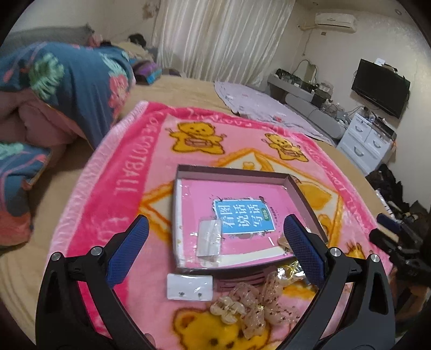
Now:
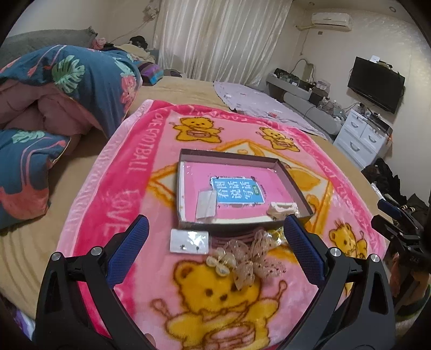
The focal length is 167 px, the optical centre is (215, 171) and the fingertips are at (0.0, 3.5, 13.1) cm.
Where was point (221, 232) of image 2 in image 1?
[227, 274]
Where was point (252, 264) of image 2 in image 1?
[263, 310]
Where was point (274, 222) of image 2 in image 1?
[288, 258]
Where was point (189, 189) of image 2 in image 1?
[188, 216]
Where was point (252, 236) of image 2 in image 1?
[263, 277]
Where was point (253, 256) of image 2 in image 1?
[264, 300]
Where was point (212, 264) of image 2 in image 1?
[217, 313]
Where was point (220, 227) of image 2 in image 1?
[226, 270]
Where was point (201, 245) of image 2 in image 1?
[204, 292]
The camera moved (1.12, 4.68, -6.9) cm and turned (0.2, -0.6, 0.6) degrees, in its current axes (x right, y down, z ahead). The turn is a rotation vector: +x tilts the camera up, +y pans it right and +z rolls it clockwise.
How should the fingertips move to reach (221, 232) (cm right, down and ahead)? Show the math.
In image 1: (227, 274)
Lens distortion: too large to triangulate
Depth by eye ≈ 28.6 cm
Right of the camera ≈ 1.1 cm
Down from the camera ≈ 11.0 cm
Offset = (right, down, depth) − fingertips = (1.1, 11.0, 28.6) − (0.0, 3.5, 13.1) = (1.1, 7.5, 15.5) cm
Between the fingers? no
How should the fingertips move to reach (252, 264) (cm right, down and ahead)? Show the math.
In image 1: (263, 310)
Lens distortion: too large to triangulate
Depth by eye ≈ 23.0 cm
Right of the camera ≈ 6.0 cm
Down from the camera ≈ 14.7 cm
Offset = (right, down, depth) − fingertips = (6.0, 14.7, 23.0) − (0.0, 3.5, 13.1) = (6.0, 11.2, 9.9) cm
Between the fingers? no
